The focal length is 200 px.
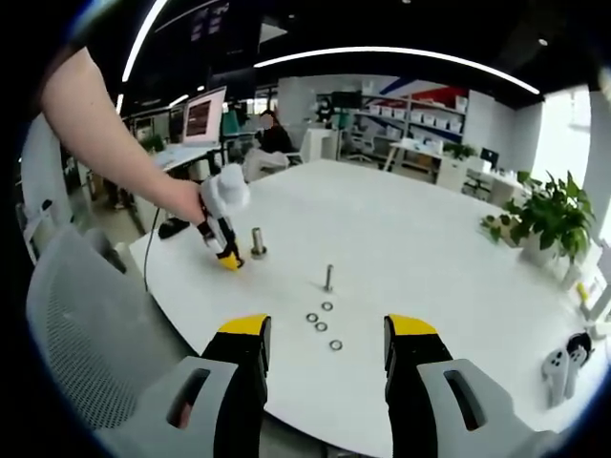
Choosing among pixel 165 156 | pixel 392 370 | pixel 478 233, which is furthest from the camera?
pixel 165 156

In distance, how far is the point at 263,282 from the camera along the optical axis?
0.362 m

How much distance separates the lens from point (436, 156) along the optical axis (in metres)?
2.367

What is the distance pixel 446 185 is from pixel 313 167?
7.732 ft

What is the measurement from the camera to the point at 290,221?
1.850 ft

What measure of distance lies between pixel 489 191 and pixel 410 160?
2.131m

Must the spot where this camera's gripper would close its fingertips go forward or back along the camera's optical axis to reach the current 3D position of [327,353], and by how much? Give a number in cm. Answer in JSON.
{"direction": "forward", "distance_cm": 12.2}

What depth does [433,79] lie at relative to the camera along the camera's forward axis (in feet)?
11.842

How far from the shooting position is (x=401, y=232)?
54.0cm

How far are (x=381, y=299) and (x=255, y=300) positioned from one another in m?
0.224

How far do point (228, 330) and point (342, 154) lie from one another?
5.126 m

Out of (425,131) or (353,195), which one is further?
(425,131)

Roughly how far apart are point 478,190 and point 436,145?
1.720 meters

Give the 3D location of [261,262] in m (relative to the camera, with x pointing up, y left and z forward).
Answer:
(-0.072, 0.120, 0.409)

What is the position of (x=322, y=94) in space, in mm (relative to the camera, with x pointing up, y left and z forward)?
(4034, -122, 5136)

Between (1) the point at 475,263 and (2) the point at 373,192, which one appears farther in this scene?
(2) the point at 373,192

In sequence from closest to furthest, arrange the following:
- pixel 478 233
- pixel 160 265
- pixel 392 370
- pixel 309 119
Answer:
pixel 392 370, pixel 160 265, pixel 478 233, pixel 309 119

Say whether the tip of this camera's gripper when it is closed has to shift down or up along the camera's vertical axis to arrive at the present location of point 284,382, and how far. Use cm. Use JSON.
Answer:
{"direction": "down", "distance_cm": 14.6}

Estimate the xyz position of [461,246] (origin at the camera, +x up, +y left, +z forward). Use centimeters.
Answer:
(-5.3, -42.3, 48.7)

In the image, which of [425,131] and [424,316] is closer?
[424,316]

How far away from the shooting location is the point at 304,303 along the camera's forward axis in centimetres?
32.8

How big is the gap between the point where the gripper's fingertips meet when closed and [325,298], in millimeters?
223

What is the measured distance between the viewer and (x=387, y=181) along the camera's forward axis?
93.8 cm

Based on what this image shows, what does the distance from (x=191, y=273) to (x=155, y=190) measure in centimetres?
21.0

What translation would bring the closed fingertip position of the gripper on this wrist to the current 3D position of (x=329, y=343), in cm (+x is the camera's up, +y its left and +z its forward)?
(-11.4, -0.6, 13.5)

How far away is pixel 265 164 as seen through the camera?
8.001ft

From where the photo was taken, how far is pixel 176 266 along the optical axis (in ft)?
1.217
